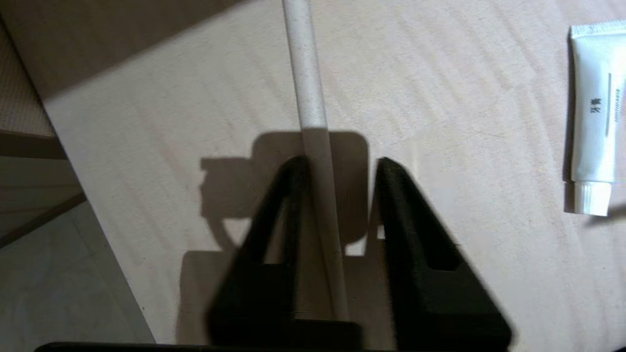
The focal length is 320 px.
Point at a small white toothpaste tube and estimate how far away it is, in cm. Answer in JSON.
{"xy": [594, 107], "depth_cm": 12.7}
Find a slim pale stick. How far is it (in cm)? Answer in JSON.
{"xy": [305, 73], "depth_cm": 13.6}
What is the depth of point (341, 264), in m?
0.147
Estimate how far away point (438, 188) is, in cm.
13.9
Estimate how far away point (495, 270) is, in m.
0.142
